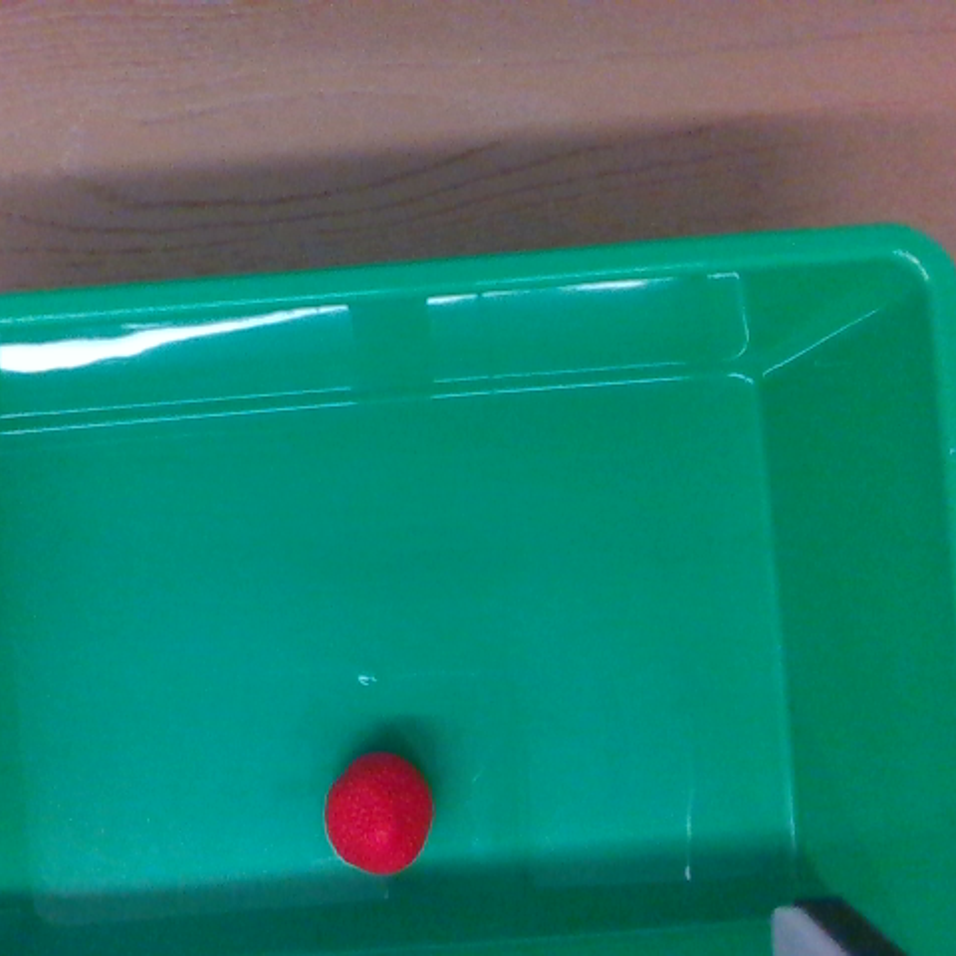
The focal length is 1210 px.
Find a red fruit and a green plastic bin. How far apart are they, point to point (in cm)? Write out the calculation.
Red fruit: pixel (379, 815), depth ≈ 29.7 cm
Green plastic bin: pixel (604, 532), depth ≈ 31.5 cm
Gap across the image ≈ 9.0 cm
Depth gap = 31.5 - 29.7 = 1.8 cm
Total distance = √(gap across the image² + depth gap²) = √(9.0² + 1.8²) = 9.2 cm
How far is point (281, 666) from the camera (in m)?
0.32
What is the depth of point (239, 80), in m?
0.31
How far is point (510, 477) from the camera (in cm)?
31.5
